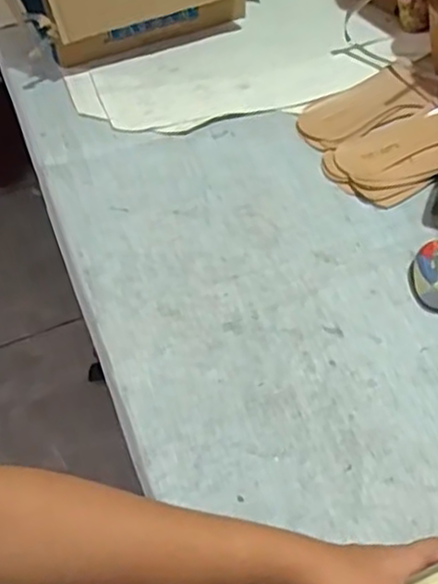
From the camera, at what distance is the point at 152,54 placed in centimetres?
83.7

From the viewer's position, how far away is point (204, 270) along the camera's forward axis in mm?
681

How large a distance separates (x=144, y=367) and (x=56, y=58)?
15.43 inches

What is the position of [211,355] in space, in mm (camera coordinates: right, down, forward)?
(-7, 55, 632)

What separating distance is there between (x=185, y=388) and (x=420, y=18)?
1.681 ft

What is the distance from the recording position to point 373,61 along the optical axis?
0.795m

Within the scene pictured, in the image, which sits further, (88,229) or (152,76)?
(152,76)

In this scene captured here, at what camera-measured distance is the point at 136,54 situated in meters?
0.838

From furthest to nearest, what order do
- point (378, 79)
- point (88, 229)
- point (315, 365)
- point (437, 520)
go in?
point (378, 79) > point (88, 229) > point (315, 365) > point (437, 520)

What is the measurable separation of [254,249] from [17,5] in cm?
37.9

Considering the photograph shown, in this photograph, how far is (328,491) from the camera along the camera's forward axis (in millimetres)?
573

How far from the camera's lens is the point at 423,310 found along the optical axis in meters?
0.654

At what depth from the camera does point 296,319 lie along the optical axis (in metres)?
0.647

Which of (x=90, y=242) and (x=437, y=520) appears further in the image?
(x=90, y=242)

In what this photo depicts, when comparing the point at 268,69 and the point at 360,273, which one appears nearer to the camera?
the point at 360,273

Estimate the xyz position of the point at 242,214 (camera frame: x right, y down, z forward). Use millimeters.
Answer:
(24, -78, 711)

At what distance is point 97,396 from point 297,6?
83.7 centimetres

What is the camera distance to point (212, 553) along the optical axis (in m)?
0.425

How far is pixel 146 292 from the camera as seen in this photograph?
2.183ft

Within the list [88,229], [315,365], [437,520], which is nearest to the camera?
[437,520]

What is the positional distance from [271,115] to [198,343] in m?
0.289

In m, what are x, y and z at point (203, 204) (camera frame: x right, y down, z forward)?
(-0.015, -0.090, 0.722)

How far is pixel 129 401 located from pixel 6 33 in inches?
19.71
